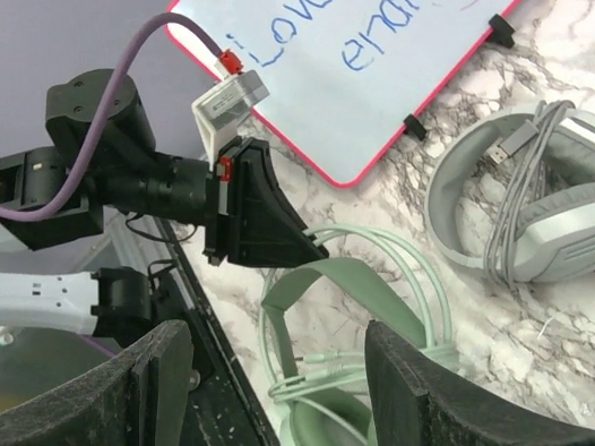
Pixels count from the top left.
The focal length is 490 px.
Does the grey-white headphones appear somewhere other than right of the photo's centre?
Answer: No
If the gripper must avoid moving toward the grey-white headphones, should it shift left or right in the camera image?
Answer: Left
